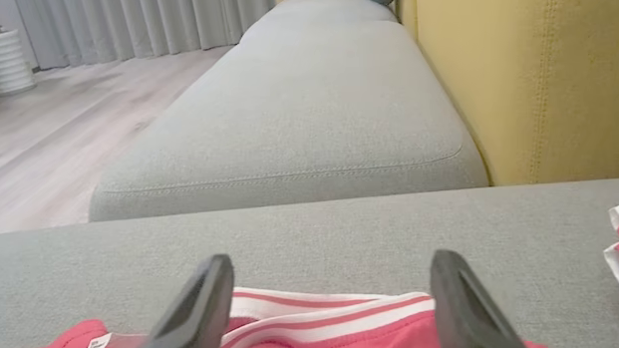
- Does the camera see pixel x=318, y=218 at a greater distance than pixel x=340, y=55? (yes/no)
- no
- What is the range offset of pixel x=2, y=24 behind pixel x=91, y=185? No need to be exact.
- 1975 millimetres
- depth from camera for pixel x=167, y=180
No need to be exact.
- 672 millimetres
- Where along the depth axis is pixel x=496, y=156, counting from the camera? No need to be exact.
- 637 millimetres
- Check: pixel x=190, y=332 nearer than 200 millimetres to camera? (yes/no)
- yes
